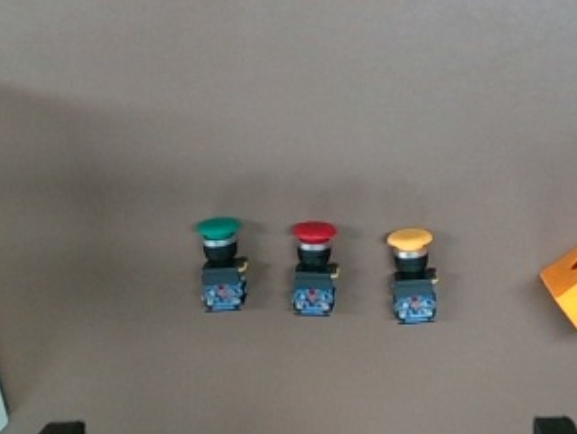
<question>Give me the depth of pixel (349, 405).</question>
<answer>It's 0.714 m away.</answer>
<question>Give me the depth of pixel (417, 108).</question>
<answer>It's 0.647 m away.</answer>
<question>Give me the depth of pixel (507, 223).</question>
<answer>It's 0.656 m away.</answer>
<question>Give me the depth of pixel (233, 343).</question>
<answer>It's 0.717 m away.</answer>
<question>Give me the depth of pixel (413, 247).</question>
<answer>It's 0.639 m away.</answer>
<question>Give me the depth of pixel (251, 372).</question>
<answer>It's 0.720 m away.</answer>
